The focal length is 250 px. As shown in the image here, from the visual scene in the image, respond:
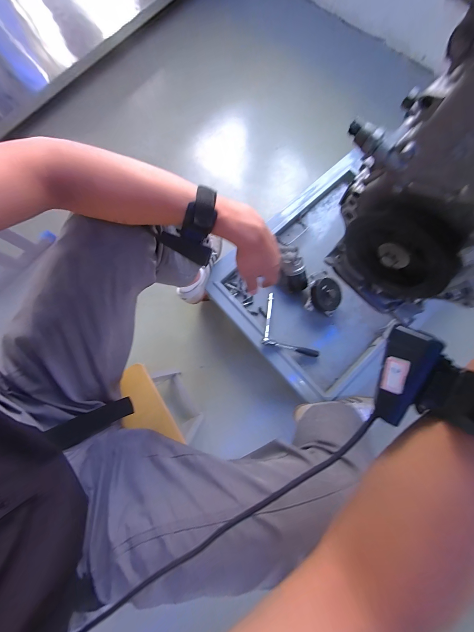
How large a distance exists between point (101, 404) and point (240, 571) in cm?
29.7

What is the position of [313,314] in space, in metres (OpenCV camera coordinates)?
(0.257, -0.009, 0.843)

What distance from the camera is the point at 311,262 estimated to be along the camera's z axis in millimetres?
870

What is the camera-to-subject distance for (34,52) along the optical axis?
1.337m

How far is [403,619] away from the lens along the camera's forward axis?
0.527ft

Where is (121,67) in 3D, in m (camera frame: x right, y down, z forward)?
(-0.550, -1.184, 1.126)

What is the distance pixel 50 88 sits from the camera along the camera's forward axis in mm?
1067

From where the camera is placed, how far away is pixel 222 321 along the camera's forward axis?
99.7 cm

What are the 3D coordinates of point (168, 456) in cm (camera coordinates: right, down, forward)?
(-10.5, 21.5, 38.8)

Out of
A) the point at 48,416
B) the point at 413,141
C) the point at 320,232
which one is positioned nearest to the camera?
the point at 413,141

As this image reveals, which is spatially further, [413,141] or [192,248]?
[192,248]

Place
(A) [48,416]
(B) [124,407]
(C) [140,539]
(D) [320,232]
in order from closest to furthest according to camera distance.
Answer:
1. (C) [140,539]
2. (A) [48,416]
3. (B) [124,407]
4. (D) [320,232]

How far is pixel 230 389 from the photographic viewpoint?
90.7 cm

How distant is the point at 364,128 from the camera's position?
0.262 meters

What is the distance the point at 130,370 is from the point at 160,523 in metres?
0.298

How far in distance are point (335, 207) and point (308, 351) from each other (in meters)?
0.547

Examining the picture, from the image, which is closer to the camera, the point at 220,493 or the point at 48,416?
the point at 220,493

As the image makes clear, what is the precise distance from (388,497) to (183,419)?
0.762 meters

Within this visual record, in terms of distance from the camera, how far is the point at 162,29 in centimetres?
109.5

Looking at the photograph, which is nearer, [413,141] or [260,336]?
[413,141]

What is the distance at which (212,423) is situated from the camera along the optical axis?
0.832 m

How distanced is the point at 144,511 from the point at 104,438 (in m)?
0.126

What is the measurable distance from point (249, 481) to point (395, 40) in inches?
87.35
